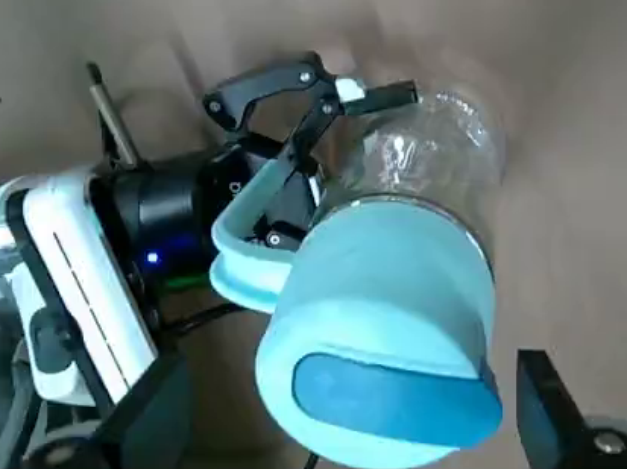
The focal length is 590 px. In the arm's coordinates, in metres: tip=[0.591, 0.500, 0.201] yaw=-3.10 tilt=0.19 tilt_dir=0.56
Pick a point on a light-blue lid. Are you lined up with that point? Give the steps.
Light-blue lid: at (380, 310)
Going straight down, the gripper lands at: (356, 360)
Gap right in the picture ≈ 0.009 m
Gap up in the picture ≈ 0.022 m
Picture right, in the arm's axes = (cos(yaw), sin(yaw)) = (cos(-3.10), sin(-3.10)) = (-0.999, -0.042)
Picture up, in the arm's axes = (-sin(yaw), cos(yaw)) = (0.042, -0.999)
Move = gap right * picture right + gap up * picture up = 0.009 * (-0.999, -0.042) + 0.022 * (0.042, -0.999) = (-0.008, -0.022) m
Goal = tip + move = (0.591, 0.500) + (-0.008, -0.022) = (0.583, 0.478) m
Length of the move = sqrt((-0.008)^2 + (-0.022)^2) = 0.023 m
Lined up (within 0.02 m)? 0.023 >= 0.02, so no
